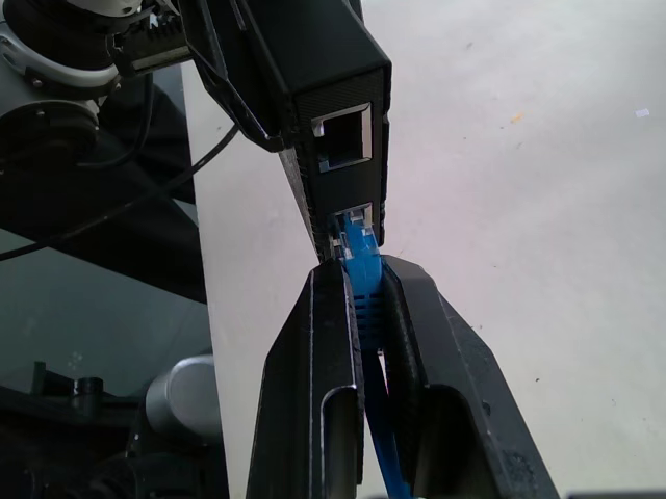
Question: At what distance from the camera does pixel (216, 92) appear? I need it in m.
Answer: Maybe 0.090 m.

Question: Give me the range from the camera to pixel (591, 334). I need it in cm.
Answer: I'd say 18.3 cm.

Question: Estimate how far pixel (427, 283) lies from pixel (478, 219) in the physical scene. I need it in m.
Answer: I'd say 0.170 m.

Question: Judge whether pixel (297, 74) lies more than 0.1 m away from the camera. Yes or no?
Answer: no

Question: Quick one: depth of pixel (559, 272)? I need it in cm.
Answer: Pixel (559, 272) sits about 20.1 cm away.

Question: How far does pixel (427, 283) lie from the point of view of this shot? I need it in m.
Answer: It's roughly 0.079 m from the lens.

